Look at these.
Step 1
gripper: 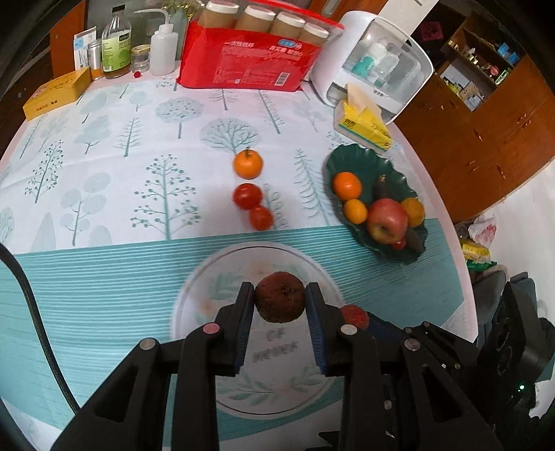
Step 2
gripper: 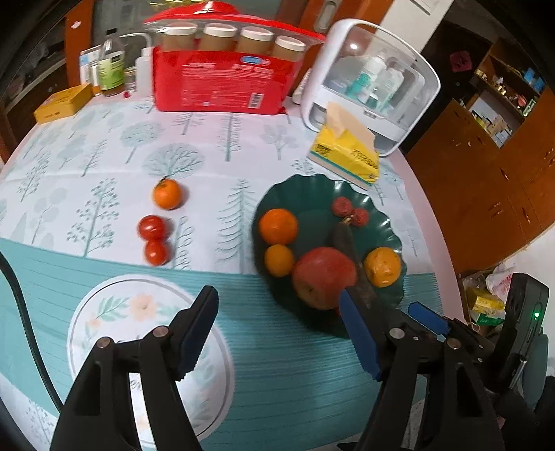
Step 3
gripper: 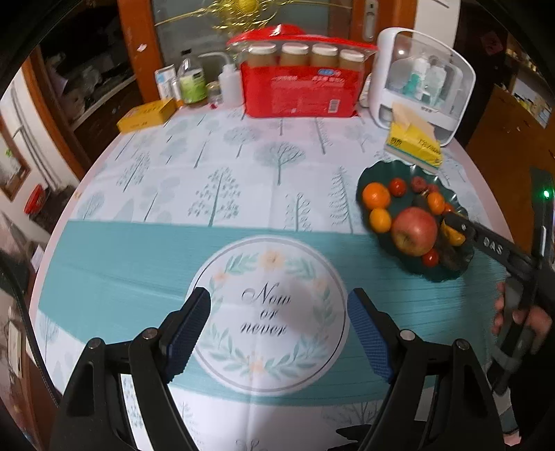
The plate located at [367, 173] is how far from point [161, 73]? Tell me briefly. Somewhere around 0.688 m.
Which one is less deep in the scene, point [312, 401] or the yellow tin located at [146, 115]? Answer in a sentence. The nearer one is point [312, 401].
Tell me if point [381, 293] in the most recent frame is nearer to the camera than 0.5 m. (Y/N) Y.
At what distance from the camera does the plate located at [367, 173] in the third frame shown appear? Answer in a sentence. The depth is 0.326 m.
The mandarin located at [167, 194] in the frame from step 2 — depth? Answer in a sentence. I'd say 0.229 m.
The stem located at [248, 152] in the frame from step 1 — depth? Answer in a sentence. The stem located at [248, 152] in the frame from step 1 sits about 0.255 m away.
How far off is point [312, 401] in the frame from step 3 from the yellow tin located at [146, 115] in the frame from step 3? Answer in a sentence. It comes to 0.735 m.
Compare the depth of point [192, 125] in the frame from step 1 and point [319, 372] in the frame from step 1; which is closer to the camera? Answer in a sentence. The nearer one is point [319, 372] in the frame from step 1.
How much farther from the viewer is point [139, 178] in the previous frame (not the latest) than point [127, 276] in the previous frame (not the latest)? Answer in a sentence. The gap is 0.062 m.
